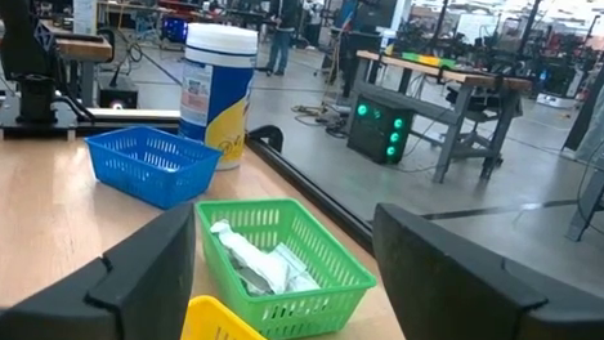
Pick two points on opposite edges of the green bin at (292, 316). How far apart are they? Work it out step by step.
Physical span ≈ 16.6 cm
Opposite edges: (212, 202), (338, 329)
Apparent span = sqrt((338 - 212)^2 + (329 - 202)^2) = 179 px
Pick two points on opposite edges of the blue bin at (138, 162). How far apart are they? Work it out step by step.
Physical span ≈ 17.8 cm
Opposite edges: (87, 138), (207, 186)
Apparent span = sqrt((207 - 87)^2 + (186 - 138)^2) = 129 px
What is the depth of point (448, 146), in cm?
285.7
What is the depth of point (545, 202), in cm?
277.4
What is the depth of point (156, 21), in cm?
397.6
